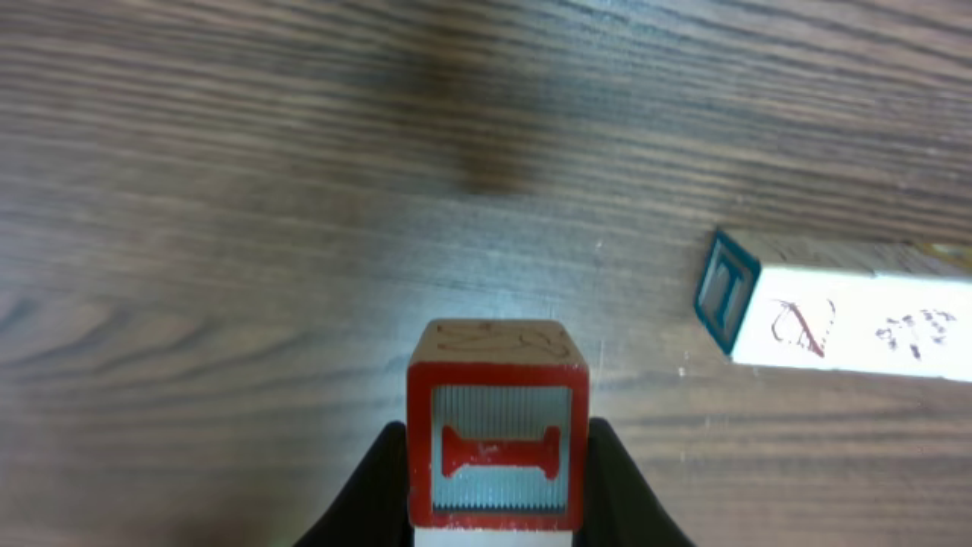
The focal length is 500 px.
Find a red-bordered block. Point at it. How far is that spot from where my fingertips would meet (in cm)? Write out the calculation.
Where the fingertips would meet: at (483, 449), depth ~ 9.5 cm
Red-bordered block: at (497, 371), depth ~ 8.2 cm
Ahead = object depth - fingertip depth = 8.2 - 9.5 = -1.3 cm
Right of the fingertips ~ 0.2 cm
Down from the fingertips ~ -1.8 cm
Distance = sqrt(ahead**2 + right**2 + down**2) = sqrt((-1.3)**2 + 0.2**2 + (-1.8)**2) = 2.2 cm
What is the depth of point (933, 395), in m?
0.178
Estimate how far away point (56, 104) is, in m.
0.137
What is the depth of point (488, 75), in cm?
13.2
